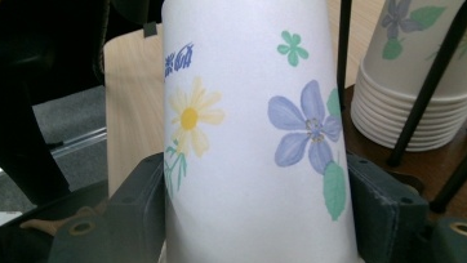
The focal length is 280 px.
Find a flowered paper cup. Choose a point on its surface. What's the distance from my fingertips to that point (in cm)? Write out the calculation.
Where the fingertips would meet: pixel (250, 170), depth ≈ 11.2 cm
Flowered paper cup: pixel (261, 253), depth ≈ 5.5 cm
Forward = object depth − fingertip depth = 5.5 − 11.2 = -5.7 cm
Right of the fingertips ≈ -0.2 cm
Down from the fingertips ≈ 1.3 cm
Total distance = √(forward² + right² + down²) = √((-5.7)² + (-0.2)² + 1.3²) = 5.8 cm
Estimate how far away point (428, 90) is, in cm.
14.0
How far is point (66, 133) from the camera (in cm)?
135.0
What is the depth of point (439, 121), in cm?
17.0
